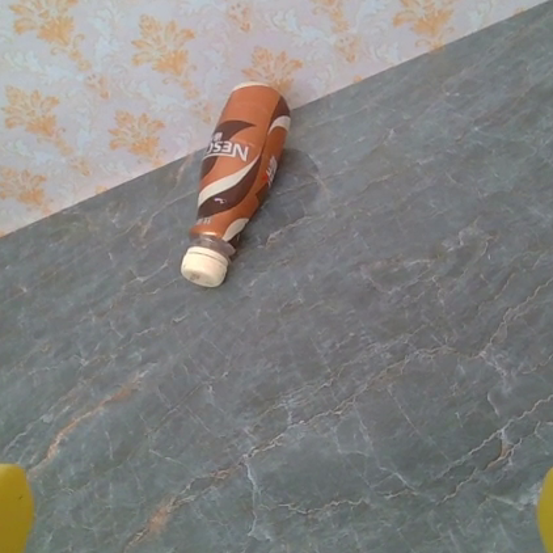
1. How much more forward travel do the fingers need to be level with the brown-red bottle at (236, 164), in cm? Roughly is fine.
Depth-wise, along the approach, the brown-red bottle at (236, 164) lies in front of the fingers by 31 cm.
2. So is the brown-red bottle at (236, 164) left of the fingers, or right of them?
To center on the brown-red bottle at (236, 164), the arm must translate left.
